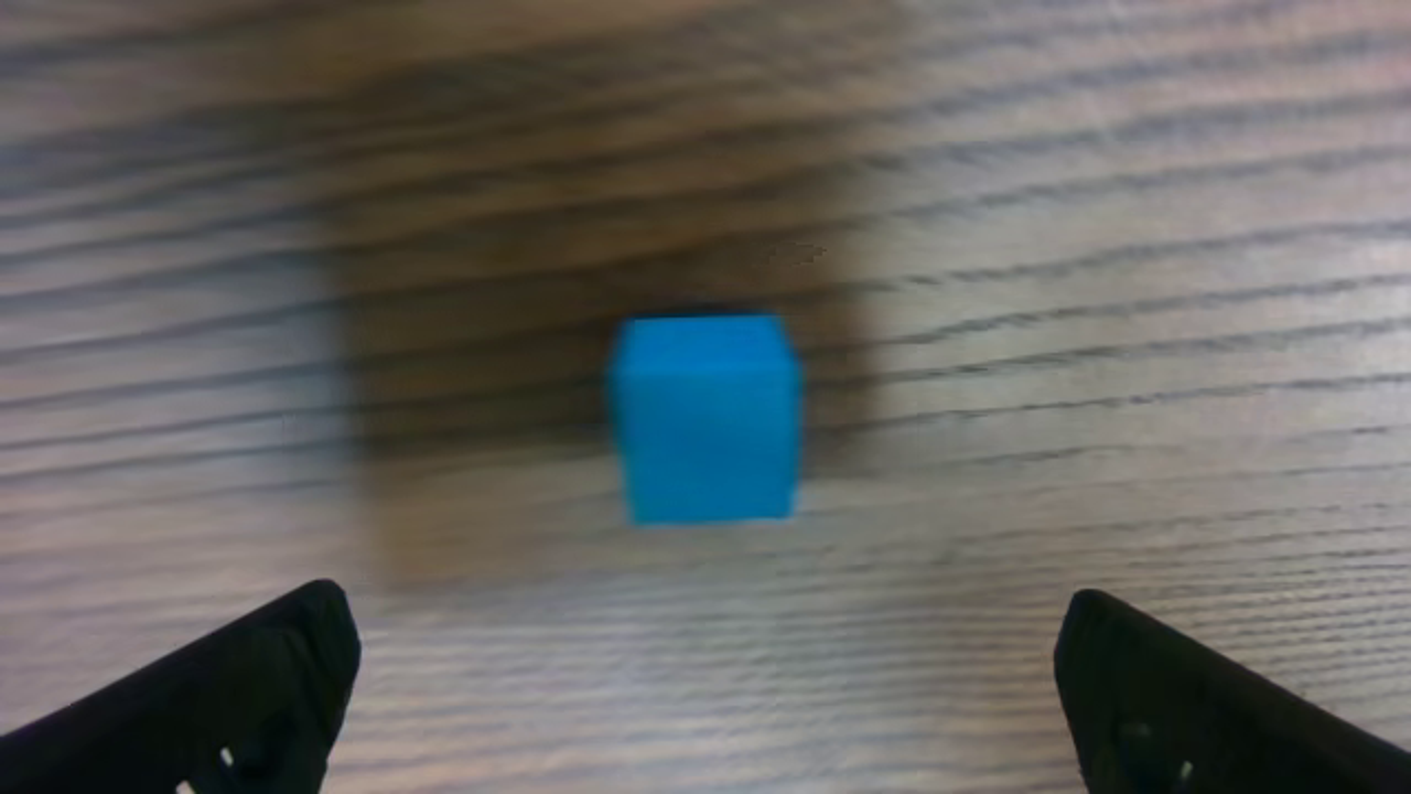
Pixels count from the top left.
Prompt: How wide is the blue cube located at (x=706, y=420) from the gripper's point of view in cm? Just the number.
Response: 2.8

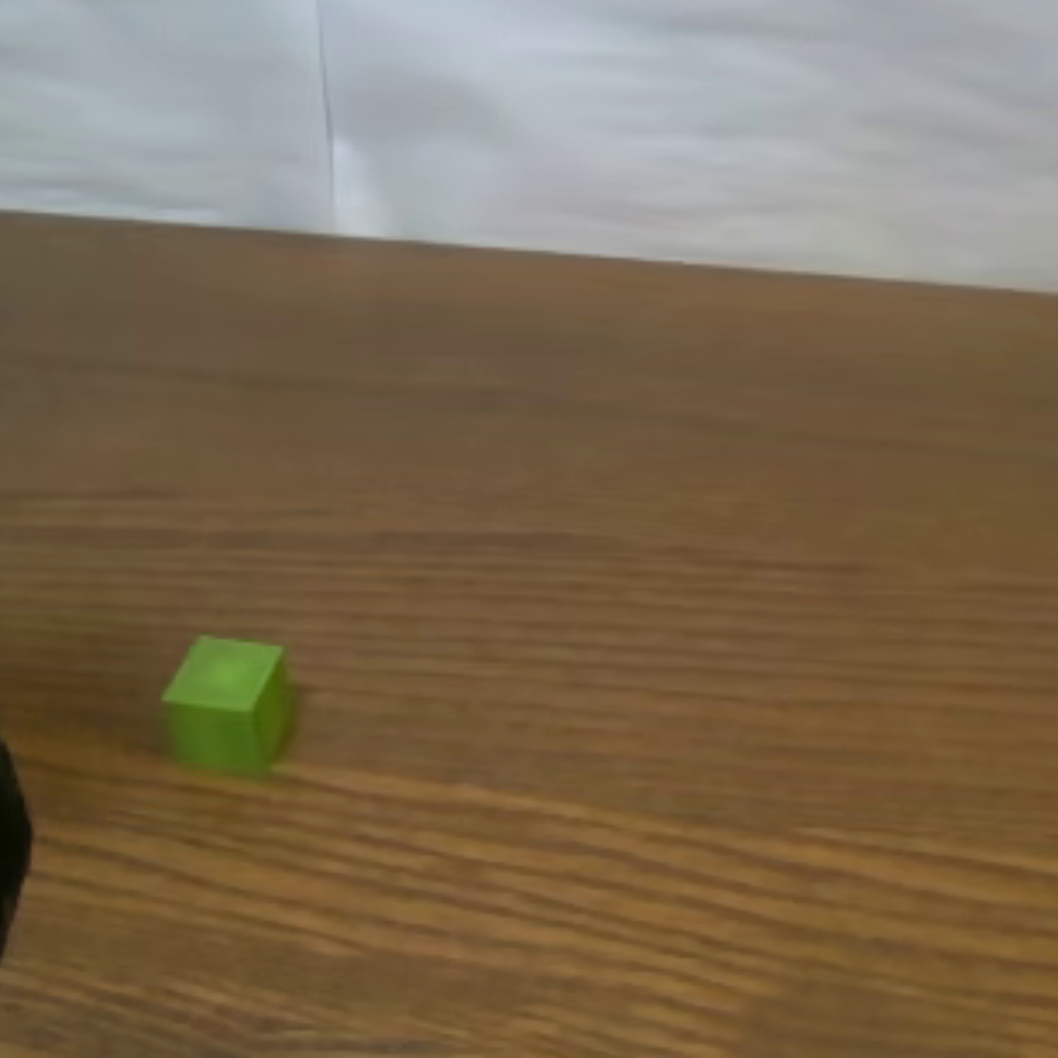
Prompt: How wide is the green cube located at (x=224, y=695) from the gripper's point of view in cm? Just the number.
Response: 3.6

